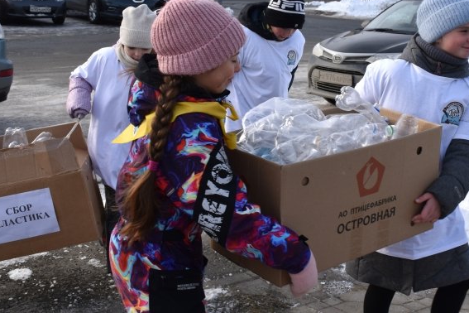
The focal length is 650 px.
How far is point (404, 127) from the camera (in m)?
2.488
